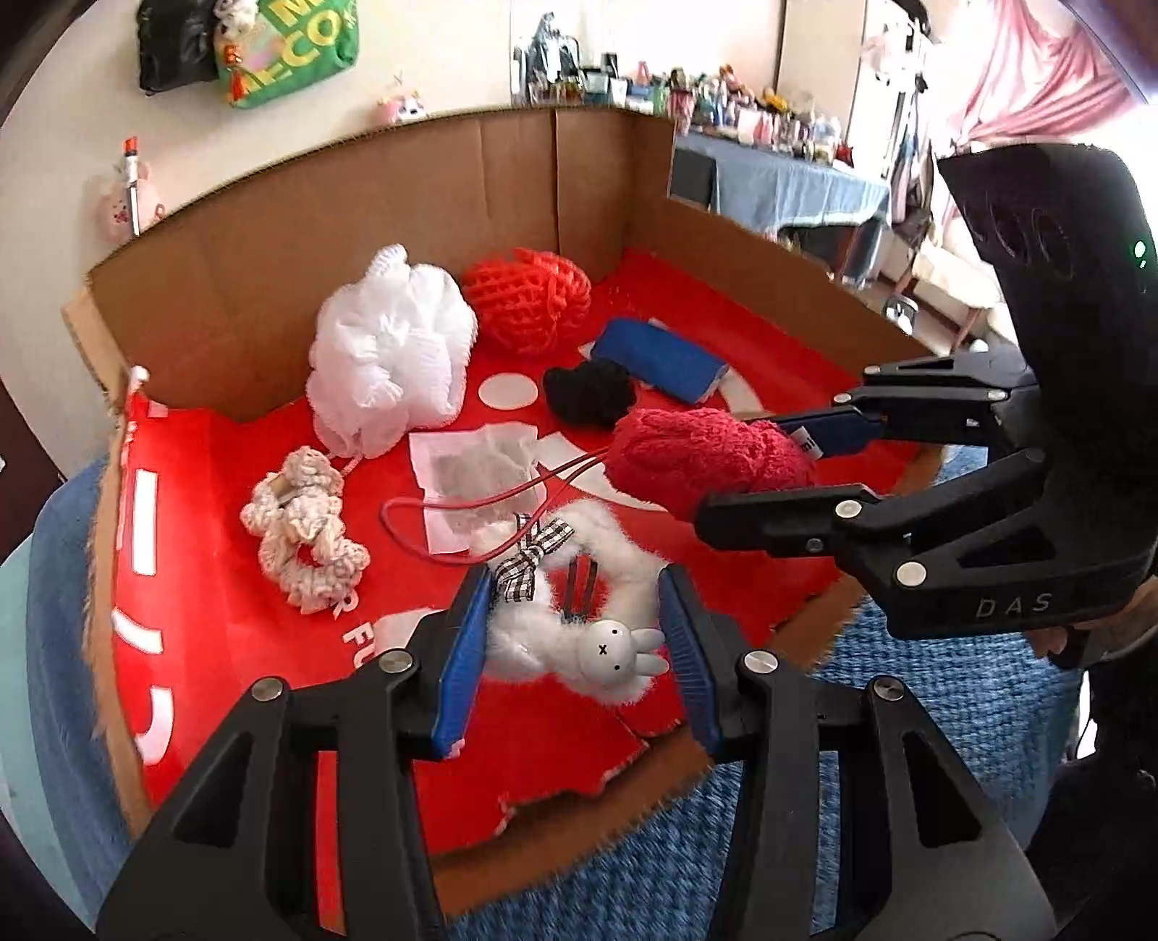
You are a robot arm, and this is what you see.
Q1. If the wrist camera were aimed at the black scrunchie at column 593, row 393, which way should it pan to aim at the cream scrunchie at column 295, row 507, right or left?
A1. left

Q2. Assuming the lens faces north, is the cream scrunchie at column 295, row 507 east or west of the black scrunchie at column 593, row 393?
A2. west

